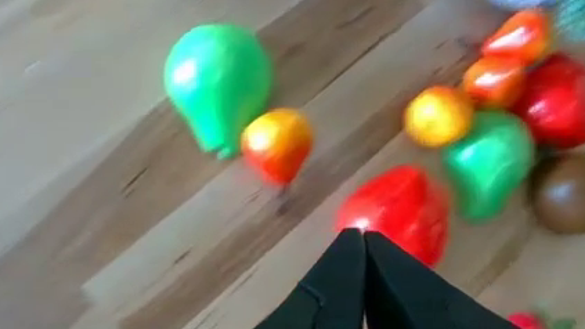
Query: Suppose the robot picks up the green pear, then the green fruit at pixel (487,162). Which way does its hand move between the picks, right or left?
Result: right
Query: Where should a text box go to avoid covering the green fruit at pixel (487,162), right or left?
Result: left
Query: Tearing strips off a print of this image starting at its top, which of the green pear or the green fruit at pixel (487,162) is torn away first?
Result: the green pear
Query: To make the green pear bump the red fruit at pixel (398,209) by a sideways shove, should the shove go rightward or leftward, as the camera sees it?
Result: rightward
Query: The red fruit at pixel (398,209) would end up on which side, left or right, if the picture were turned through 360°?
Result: right
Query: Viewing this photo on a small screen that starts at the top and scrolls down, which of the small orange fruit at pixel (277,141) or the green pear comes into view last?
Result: the small orange fruit
